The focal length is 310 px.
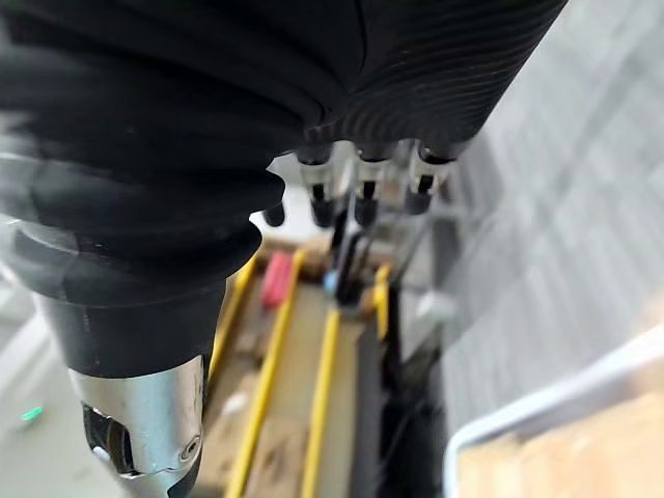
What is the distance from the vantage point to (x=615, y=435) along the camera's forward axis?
19.3 cm

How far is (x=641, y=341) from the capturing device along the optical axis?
0.199 metres

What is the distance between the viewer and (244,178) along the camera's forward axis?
2.44 inches

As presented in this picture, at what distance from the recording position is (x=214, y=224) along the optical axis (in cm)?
6.4

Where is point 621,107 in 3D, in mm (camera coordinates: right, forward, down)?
(794, 834, -415)

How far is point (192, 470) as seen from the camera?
0.296ft

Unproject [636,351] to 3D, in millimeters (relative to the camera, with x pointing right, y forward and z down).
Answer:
(199, 200, 57)

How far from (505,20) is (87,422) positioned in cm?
11.8

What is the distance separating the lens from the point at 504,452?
0.283m

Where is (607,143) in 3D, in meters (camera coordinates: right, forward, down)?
(0.776, 0.864, -0.327)

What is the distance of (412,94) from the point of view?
7.2 centimetres

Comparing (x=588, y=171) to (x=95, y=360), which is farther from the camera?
(x=588, y=171)

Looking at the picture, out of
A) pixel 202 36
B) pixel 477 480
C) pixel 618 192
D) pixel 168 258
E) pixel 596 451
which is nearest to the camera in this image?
pixel 202 36

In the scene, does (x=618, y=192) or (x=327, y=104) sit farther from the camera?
(x=618, y=192)

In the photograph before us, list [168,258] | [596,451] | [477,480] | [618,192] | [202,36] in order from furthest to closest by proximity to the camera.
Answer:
[618,192] > [477,480] > [596,451] > [168,258] > [202,36]

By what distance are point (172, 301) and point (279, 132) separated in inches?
1.63

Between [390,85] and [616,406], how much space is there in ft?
0.845

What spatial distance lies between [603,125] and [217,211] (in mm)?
1215

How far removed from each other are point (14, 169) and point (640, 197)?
1.075m

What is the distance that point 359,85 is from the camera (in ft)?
0.220

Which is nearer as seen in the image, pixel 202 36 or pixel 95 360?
pixel 202 36

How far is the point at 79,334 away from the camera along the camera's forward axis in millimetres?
62

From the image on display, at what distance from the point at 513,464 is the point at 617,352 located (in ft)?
0.428
